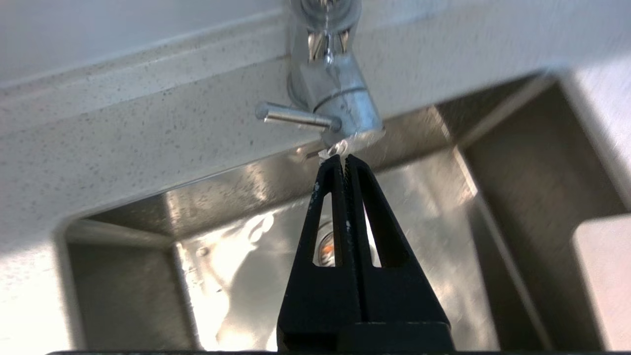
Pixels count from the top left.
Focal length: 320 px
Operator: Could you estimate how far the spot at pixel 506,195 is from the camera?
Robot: It's about 18.6 in away.
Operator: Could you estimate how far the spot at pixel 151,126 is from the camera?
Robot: It's about 12.5 in away.
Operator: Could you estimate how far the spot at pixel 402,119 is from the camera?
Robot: It's about 14.0 in away.
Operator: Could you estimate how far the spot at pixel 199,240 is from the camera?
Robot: It's about 20.1 in away.
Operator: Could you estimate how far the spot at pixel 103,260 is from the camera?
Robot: It's about 12.8 in away.
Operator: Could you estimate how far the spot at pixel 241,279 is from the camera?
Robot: It's about 19.8 in away.
